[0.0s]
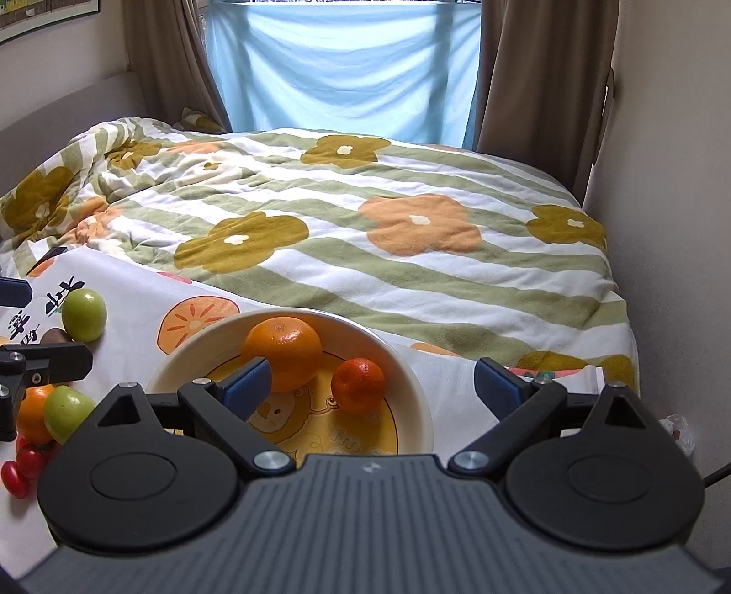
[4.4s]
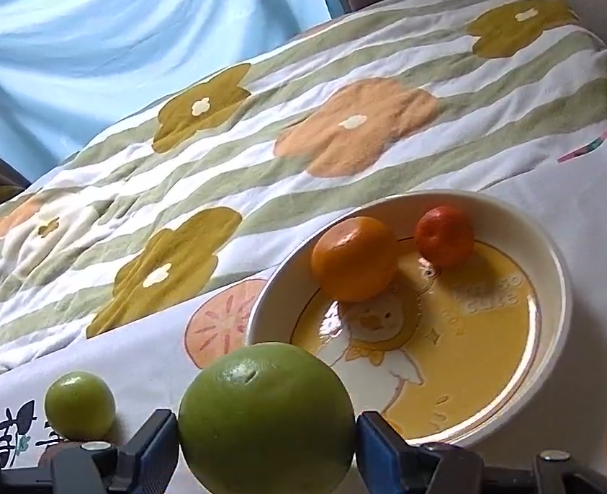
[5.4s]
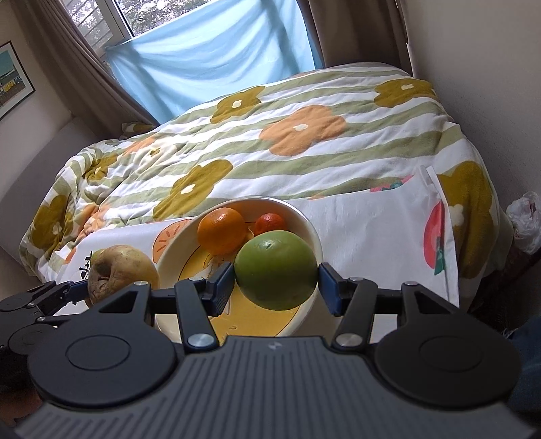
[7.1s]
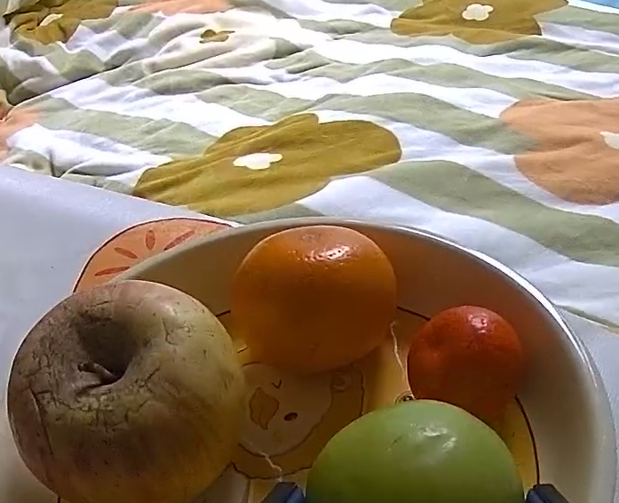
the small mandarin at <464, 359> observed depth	20 centimetres
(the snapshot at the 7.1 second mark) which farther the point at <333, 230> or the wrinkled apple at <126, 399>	the point at <333, 230>
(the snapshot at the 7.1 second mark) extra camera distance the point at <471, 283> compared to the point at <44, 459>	6 centimetres
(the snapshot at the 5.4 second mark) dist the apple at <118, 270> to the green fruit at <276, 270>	14 centimetres
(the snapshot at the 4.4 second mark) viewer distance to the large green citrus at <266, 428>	12 centimetres
